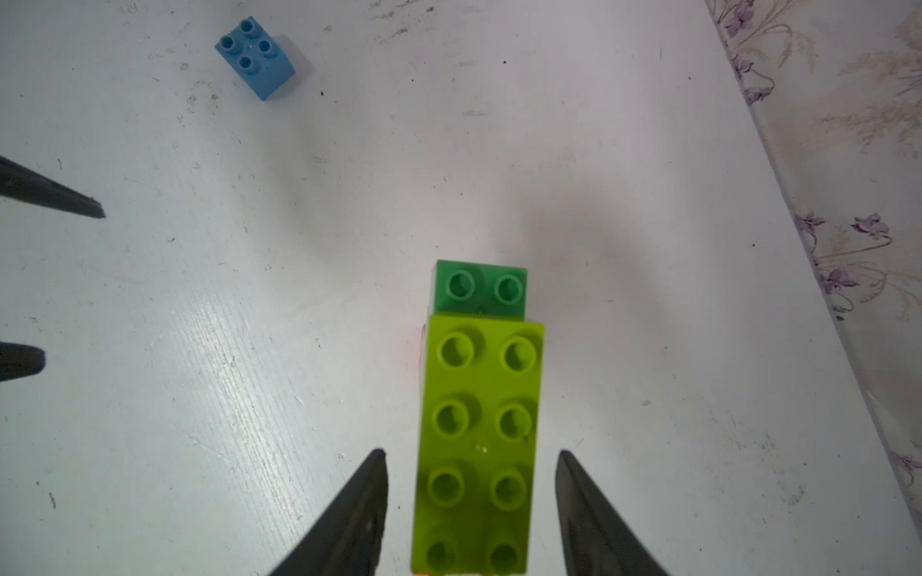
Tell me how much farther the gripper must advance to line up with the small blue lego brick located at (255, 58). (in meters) approximately 0.193 m
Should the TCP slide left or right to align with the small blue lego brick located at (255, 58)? left
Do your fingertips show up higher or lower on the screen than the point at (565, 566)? higher
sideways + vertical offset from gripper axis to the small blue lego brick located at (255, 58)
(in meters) left: 0.143 m, then up: 0.119 m
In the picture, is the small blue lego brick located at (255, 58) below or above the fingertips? above
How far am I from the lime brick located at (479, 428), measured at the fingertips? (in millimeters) approximately 18 mm
